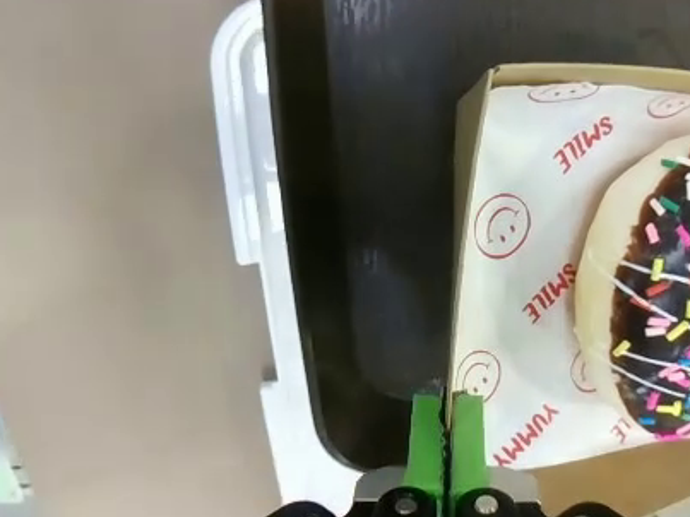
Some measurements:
The point at 129,185 and the brown cardboard box seen at 529,267: which of them is farther from the lens?
The point at 129,185.
what is distance of the point at 228,184 to the camera
I need it in mm. No need to be exact.
417 millimetres.
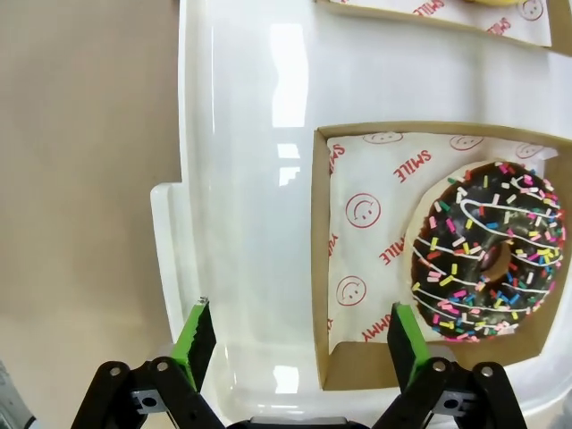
The point at 263,365 and the sprinkled donut seen at 487,249: which of them is farther from the lens?
The point at 263,365.
what is distance of the point at 403,402 to the camera
I need it in mm. No need to be exact.
81 millimetres.
